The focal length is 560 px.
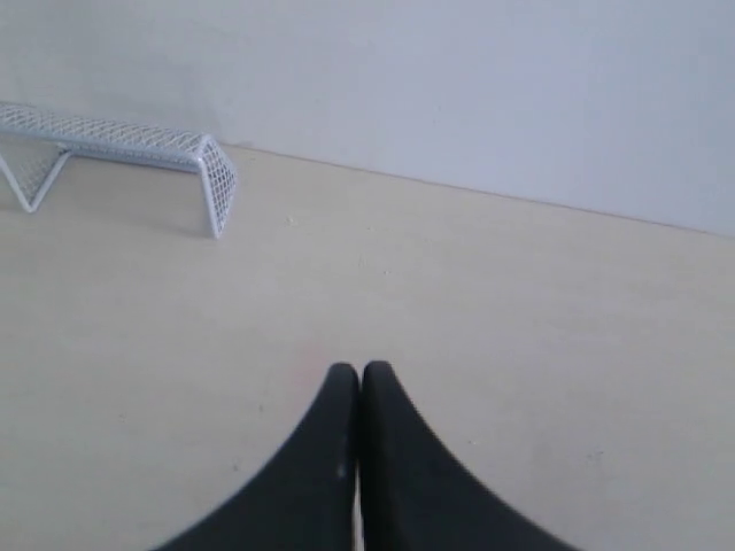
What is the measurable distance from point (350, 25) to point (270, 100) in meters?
0.136

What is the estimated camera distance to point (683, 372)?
56.0cm

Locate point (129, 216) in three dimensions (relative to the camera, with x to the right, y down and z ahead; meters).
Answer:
(-0.254, -0.040, 0.611)

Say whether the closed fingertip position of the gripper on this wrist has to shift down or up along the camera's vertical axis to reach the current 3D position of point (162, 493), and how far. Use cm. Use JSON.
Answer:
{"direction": "down", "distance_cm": 16.0}

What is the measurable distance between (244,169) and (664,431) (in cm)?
51.1

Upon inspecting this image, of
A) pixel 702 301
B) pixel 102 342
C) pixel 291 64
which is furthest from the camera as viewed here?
pixel 702 301

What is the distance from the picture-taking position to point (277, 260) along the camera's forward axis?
0.594 m

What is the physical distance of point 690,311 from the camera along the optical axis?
1.975 feet

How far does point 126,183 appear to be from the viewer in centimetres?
63.7

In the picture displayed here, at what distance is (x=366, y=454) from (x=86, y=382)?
48.3 cm

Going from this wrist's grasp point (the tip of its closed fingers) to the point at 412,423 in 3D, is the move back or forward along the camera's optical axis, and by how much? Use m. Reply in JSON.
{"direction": "back", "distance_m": 0.030}

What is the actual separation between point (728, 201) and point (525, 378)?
30.1 centimetres

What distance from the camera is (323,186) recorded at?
2.162 ft

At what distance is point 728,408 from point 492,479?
248mm

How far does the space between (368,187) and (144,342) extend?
29.5cm

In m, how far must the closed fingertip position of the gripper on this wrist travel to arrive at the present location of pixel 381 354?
0.428

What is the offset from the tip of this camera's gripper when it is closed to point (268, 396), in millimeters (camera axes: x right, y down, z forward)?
(-87, 97, 390)

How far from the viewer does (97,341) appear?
526 mm

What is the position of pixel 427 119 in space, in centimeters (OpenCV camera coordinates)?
(6.4, -13.9, 59.0)

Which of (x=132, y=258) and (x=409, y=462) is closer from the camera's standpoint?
(x=409, y=462)

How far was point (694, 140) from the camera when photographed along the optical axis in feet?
1.807

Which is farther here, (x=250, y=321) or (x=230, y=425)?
(x=250, y=321)

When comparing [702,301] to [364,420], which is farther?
[702,301]

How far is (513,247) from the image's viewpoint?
2.071ft

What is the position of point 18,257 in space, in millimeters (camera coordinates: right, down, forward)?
(-346, 4, 570)

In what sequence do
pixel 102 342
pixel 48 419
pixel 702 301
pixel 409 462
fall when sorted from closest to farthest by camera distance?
pixel 409 462, pixel 48 419, pixel 102 342, pixel 702 301

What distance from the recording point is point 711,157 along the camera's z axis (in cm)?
56.5
